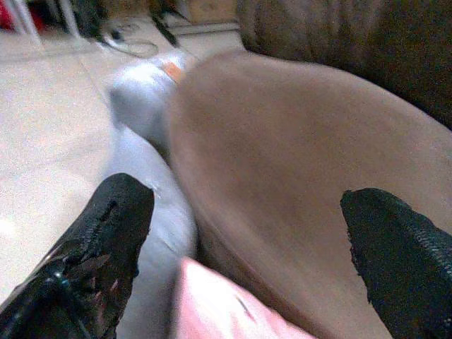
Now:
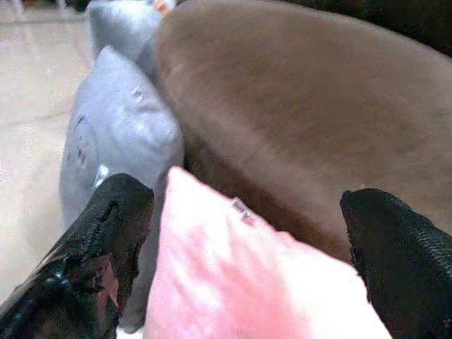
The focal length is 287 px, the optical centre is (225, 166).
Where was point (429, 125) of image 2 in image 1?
hidden
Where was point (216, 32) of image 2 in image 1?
[222, 119]
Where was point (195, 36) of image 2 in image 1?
[204, 121]
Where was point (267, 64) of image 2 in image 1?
[266, 159]
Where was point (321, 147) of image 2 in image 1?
[310, 250]
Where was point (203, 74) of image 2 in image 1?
[211, 167]
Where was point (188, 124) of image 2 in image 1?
[200, 215]
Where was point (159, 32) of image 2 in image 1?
[170, 107]
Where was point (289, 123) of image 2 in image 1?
[284, 225]
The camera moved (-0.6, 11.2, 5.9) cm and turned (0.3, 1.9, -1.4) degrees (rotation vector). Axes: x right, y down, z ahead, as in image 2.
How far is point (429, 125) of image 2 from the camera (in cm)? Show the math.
Same point in image 1: hidden, so can't triangulate
Depth by eye ~ 28.4 cm
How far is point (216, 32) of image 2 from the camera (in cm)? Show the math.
Same point in image 1: (222, 119)
Lens distortion: small
With the camera's turn undone = (222, 119) rotated by (-0.3, -1.9, 1.4) degrees = (214, 120)
Parallax in y = 120 - 32 = 88 px
Pixels from centre = 120 - 166 = -46 px
Depth = (focal length * move down - pixels from centre * move ahead) / parallax = (287 * 11.2 - (-46) * 5.9) / 88 = (3214.4 - (-271.4)) / 88 = 3485.8 / 88 = 39.6 cm
